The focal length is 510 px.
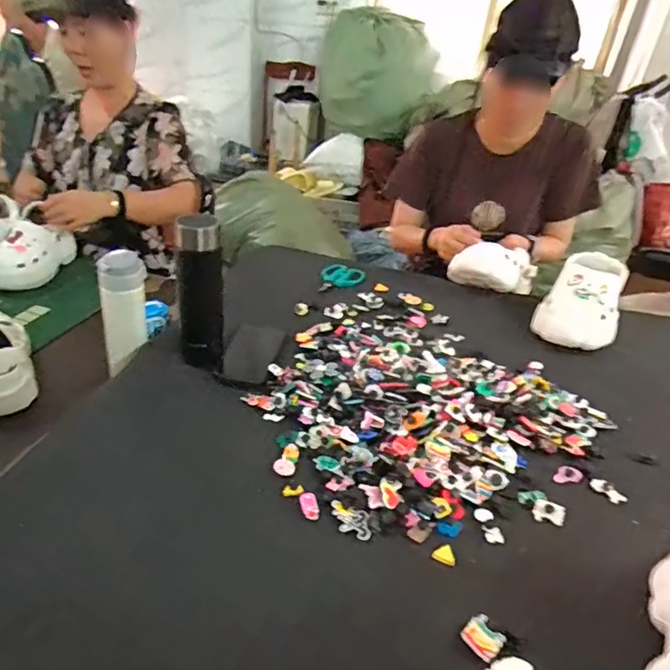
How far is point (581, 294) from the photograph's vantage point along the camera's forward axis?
0.90m

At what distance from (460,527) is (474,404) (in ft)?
0.63

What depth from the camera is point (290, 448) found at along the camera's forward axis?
596 mm

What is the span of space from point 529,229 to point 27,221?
108.9 cm

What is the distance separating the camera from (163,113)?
131.8 cm

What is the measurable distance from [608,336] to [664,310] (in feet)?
2.18

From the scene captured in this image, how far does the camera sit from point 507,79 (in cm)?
101.7

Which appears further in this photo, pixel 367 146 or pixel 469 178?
pixel 367 146

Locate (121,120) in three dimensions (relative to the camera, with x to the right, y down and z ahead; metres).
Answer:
(-0.549, -0.547, 1.304)

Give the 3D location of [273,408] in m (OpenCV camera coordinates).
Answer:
(-0.081, 0.098, 0.657)

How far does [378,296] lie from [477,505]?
49.5 centimetres

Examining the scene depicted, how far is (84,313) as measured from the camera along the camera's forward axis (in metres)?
0.99

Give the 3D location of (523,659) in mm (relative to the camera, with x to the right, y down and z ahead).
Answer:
(154, 267, 413)

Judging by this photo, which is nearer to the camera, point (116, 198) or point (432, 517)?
point (432, 517)

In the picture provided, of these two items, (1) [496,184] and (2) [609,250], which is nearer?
(1) [496,184]

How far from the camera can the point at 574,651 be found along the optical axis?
0.43 m

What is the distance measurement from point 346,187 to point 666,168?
144.6cm

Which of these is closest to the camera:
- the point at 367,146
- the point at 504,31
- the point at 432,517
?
the point at 432,517

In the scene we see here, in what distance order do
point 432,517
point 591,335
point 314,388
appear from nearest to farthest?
1. point 432,517
2. point 314,388
3. point 591,335

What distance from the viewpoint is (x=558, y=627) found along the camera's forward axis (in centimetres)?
44.7

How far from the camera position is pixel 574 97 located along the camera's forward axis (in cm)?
253.2

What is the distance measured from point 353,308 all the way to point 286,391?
283mm

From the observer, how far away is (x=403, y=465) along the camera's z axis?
568 mm
